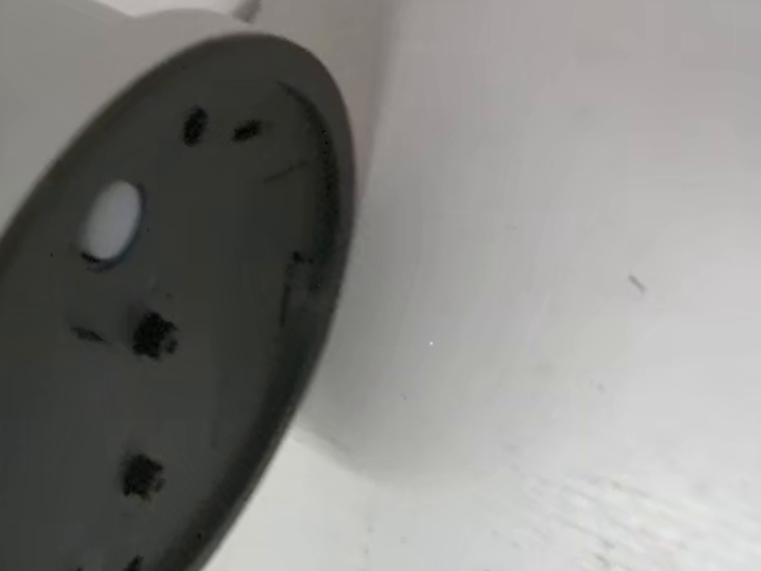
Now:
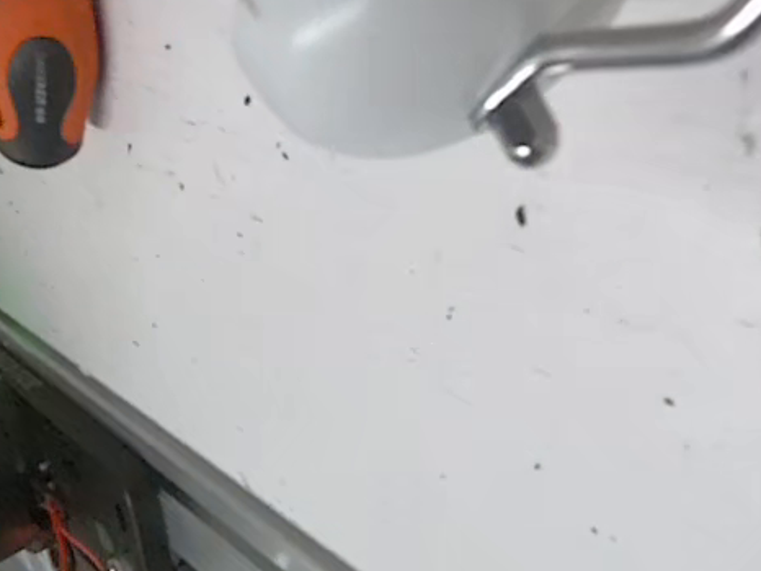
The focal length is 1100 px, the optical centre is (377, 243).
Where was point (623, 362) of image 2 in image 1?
out of view
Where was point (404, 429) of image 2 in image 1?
out of view
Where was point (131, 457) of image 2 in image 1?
out of view
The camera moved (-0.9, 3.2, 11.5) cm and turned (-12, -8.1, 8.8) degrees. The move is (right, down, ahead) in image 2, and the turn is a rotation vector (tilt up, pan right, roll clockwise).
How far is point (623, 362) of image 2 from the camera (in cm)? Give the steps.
Match in image 1: out of view, so can't triangulate
Depth by eye ≈ 17.0 cm
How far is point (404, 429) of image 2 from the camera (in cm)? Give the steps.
Match in image 1: out of view, so can't triangulate
Depth by eye ≈ 22.5 cm
